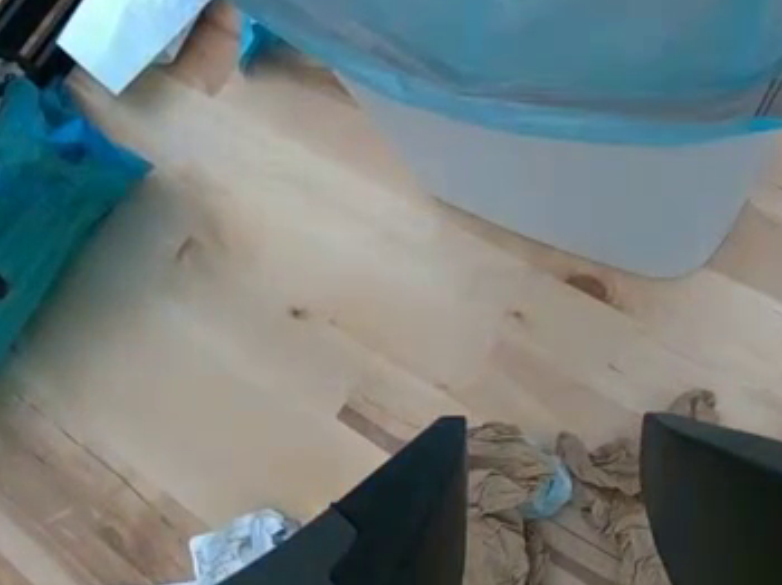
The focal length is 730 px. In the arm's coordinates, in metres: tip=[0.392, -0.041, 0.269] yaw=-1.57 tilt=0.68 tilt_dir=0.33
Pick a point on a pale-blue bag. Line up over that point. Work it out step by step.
Pale-blue bag: pixel (599, 25)
Where the gripper would land: (645, 500)
Error right in the picture: about 0.006 m (measured parallel to the ground, though from here the point appears left of the landing spot)
Error up in the picture: about 0.098 m
Picture right, in the arm's axes = (cos(yaw), sin(yaw)) = (cos(-1.57), sin(-1.57)) = (0.001, -1.000)
Picture up, in the arm's axes = (-sin(yaw), cos(yaw)) = (1.000, 0.001)
Move = error right * picture right + error up * picture up = 0.006 * (0.001, -1.000) + 0.098 * (1.000, 0.001) = (0.098, -0.006) m
Target = tip + move = (0.392, -0.041) + (0.098, -0.006) = (0.490, -0.047) m
Length of the move = sqrt(0.098^2 + (-0.006)^2) = 0.098 m
Lined up before moving (within 0.02 m)? 0.098 >= 0.02, so no
